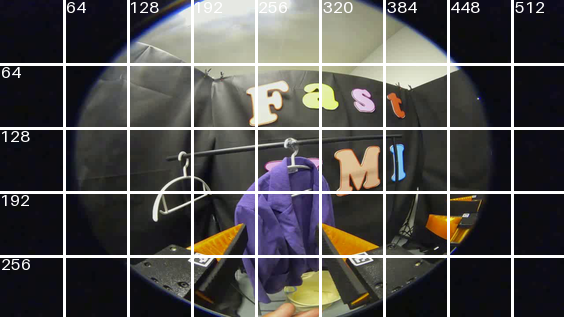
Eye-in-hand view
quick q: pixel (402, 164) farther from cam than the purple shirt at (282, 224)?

yep

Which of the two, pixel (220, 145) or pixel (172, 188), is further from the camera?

pixel (220, 145)

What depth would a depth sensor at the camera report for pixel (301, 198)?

428mm

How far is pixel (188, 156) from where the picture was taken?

383mm

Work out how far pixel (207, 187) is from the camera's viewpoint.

552mm

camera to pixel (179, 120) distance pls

524mm

